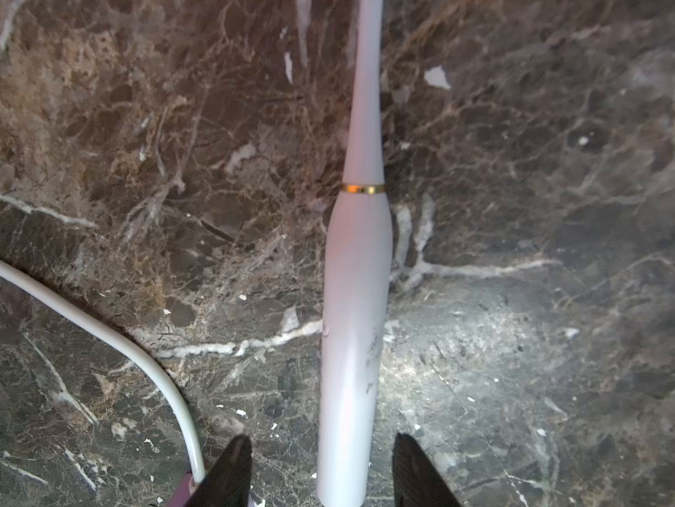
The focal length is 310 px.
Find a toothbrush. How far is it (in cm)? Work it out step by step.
Pixel: (361, 227)
Endpoints: (325, 249), (391, 253)
Size in the image = √((391 − 325)² + (253 − 249)²) = 66 px
True size ≈ 2.3 cm
Distance from the camera = focal length × true size / size in the image = 310 × 2.3 / 66 = 10.8 cm
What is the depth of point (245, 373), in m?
0.159
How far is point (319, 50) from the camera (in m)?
0.104
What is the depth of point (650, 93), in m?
0.087
